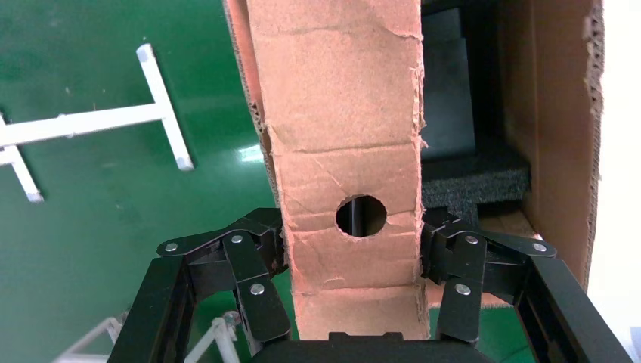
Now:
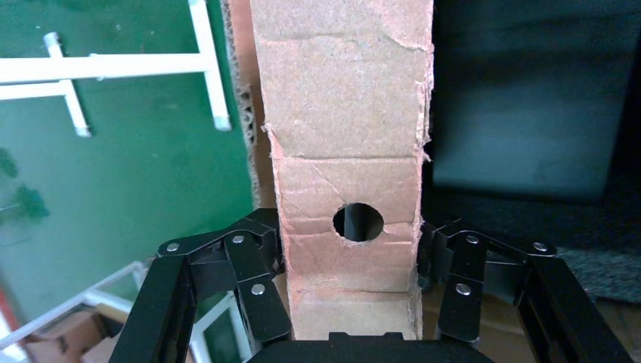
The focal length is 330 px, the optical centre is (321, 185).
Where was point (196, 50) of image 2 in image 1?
[152, 100]
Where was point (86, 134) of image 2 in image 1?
[38, 198]
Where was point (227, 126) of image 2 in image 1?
[189, 165]
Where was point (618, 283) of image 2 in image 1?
[481, 195]
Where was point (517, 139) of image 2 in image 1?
hidden
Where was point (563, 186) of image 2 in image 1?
[448, 148]
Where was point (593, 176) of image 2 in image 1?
[462, 138]
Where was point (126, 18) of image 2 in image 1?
[75, 81]
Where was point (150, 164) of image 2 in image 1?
[114, 215]
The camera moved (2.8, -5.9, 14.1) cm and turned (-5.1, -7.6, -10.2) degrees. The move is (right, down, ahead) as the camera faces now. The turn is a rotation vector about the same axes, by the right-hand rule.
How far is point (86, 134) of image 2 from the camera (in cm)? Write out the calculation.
Match in image 1: (38, 198)
Lens distortion: small
Corrected for the turn = (38, 198) rotated by (5.1, 7.6, 10.2) degrees = (109, 127)
Disparity in x = 109 − 86 = 23 px
Pixels from centre = 109 − 321 = -212 px
Depth = (focal length × move right − pixels from centre × move ahead) / disparity = (330 × 2.8 − (-212) × 14.1) / 23 = (924 − (-2989.2)) / 23 = 3913.2 / 23 = 170.1 cm
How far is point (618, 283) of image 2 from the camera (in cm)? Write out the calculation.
Match in image 1: (481, 195)
Lens distortion: small
Corrected for the turn = (481, 195) rotated by (5.1, 7.6, 10.2) degrees = (536, 200)
Disparity in y = 200 − 283 = -83 px
Pixels from centre = 200 − 185 = 15 px
Depth = (focal length × move down − pixels from centre × move ahead) / disparity = (330 × (-5.9) − 15 × 14.1) / (-83) = (-1947 − 211.5) / (-83) = -2158.5 / (-83) = 26.0 cm
